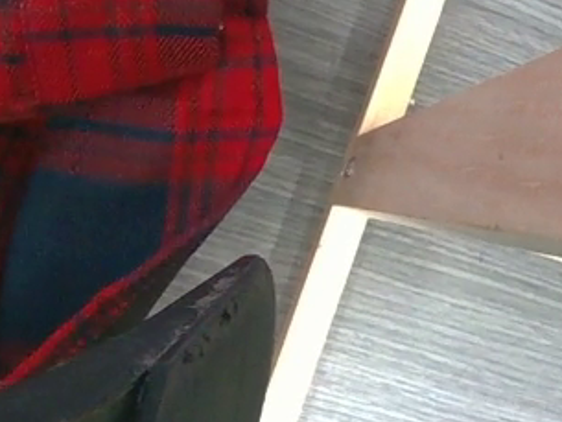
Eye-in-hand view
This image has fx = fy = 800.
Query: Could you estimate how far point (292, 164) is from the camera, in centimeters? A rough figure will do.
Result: The camera is 28 centimeters from point (292, 164).
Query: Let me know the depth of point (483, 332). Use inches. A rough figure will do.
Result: Somewhere near 11 inches.
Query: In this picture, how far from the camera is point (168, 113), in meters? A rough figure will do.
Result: I'd estimate 0.19 meters.
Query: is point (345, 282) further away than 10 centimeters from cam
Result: Yes.
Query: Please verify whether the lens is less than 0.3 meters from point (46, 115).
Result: Yes.
